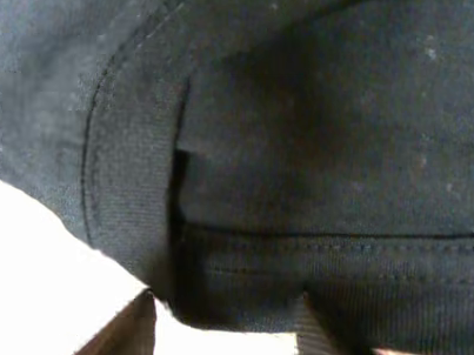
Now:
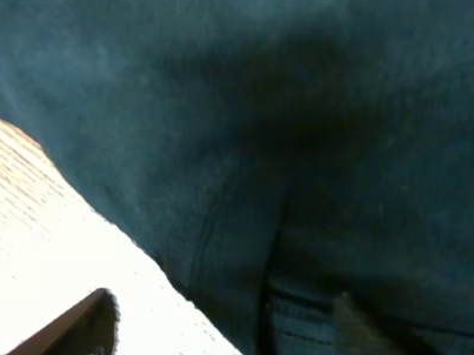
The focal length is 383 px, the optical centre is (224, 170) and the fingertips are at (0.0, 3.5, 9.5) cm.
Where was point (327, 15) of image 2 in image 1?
out of view
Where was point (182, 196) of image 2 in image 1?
[48, 124]
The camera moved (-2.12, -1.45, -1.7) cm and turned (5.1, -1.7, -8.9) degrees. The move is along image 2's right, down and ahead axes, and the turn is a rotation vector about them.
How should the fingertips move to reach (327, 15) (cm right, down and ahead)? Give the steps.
Match in image 1: out of view, so can't triangulate
Depth by eye ≈ 8.8 cm
Right of the camera = (x − centre x) × depth / focal length = (327 − 224) × 8.8 / 383 = 2.4 cm
Down from the camera = (y − centre y) × depth / focal length = (15 − 170) × 8.8 / 383 = -3.6 cm
From the fingertips = (right, down, depth) − fingertips = (2.4, -3.6, 8.8) − (0.0, 3.5, 9.5) = (2.4, -7.1, -0.7) cm
Is that point where the fingertips would close? no
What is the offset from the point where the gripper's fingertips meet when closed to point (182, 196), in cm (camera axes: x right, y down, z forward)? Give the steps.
Match in image 1: (48, 124)
Lens distortion: small
Corrected for the turn = (48, 124) rotated by (-5.1, 1.7, 8.9) degrees = (70, 133)
Shift in x = 70 − 182 = -112 px
Pixels from centre = 70 − 224 = -154 px
Depth = (focal length × move right − pixels from centre × move ahead) / shift = (383 × (-2.12) − (-154) × (-1.7)) / (-112) = (-811.96 − 261.8) / (-112) = -1073.76 / (-112) = 9.6 cm
Right of the camera = (x − centre x) × depth / focal length = (182 − 224) × 9.6 / 383 = -1.1 cm
Down from the camera = (y − centre y) × depth / focal length = (196 − 170) × 9.6 / 383 = 0.7 cm
From the fingertips = (right, down, depth) − fingertips = (-1.1, 0.7, 9.6) − (0.0, 3.5, 9.5) = (-1.1, -2.8, 0.1) cm
Is that point where the fingertips would close? no
